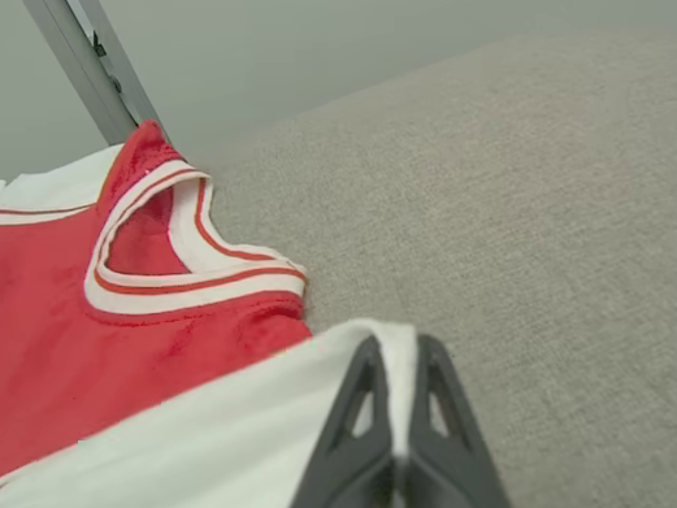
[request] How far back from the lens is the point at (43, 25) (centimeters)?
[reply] 68.7 cm
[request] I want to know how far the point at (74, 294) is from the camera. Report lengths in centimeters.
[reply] 30.5 cm
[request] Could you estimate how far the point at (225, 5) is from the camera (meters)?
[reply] 0.702 m
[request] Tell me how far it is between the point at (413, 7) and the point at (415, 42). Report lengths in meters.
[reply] 0.036 m
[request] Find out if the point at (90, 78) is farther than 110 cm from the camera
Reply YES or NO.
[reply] NO
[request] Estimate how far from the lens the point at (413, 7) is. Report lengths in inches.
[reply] 28.2 in
